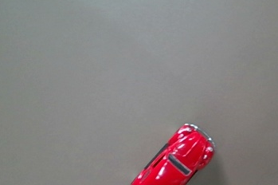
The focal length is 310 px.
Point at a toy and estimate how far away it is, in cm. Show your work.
Location: (170, 170)
Edges: (155, 156), (185, 184)
Size in pixels = sqrt((185 - 155)^2 + (184 - 156)^2) = 41 px
Real size: about 4.0 cm
Depth = focal length * real size / size in pixels = 310 * 4.0 / 41 = 30.2 cm
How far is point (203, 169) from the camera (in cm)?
34.5
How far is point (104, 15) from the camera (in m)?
0.336
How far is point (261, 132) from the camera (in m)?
0.339
